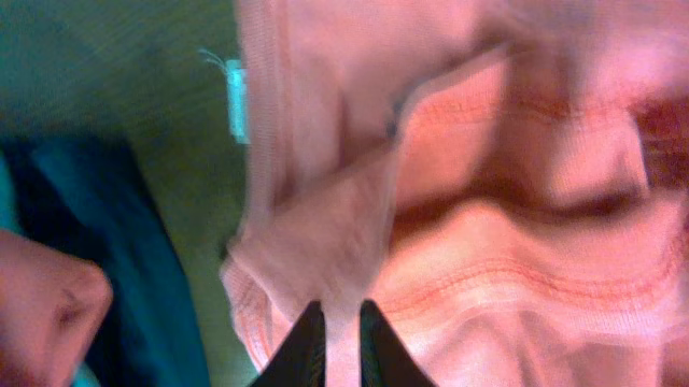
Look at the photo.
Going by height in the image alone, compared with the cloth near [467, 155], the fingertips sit lower.
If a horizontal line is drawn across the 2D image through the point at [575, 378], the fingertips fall above it.
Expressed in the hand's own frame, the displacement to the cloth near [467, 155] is 1.8 inches right, 1.2 inches up and 1.9 inches forward.
